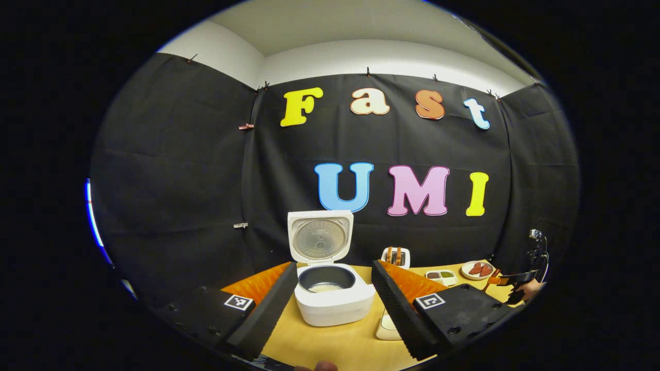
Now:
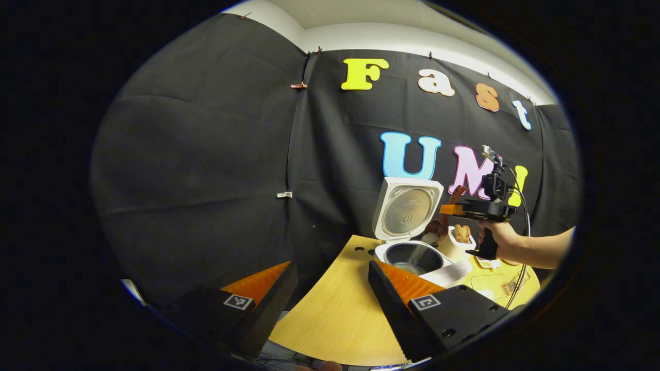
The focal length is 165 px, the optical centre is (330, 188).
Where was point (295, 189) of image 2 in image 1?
[250, 220]
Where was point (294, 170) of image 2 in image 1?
[248, 204]
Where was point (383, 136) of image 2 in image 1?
[317, 168]
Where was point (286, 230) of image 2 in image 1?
[248, 254]
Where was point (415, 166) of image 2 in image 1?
[349, 193]
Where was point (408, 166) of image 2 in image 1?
[343, 194]
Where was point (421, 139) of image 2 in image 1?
[352, 166]
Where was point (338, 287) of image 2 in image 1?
hidden
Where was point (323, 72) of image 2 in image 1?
[267, 109]
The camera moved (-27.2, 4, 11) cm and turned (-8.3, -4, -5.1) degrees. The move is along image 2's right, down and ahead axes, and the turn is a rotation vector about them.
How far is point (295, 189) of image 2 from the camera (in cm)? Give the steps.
Same point in image 1: (250, 220)
Lens distortion: too large to triangulate
Depth by eye: about 93.6 cm
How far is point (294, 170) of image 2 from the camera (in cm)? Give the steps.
Same point in image 1: (248, 204)
Lens distortion: too large to triangulate
Depth by eye: about 91.5 cm
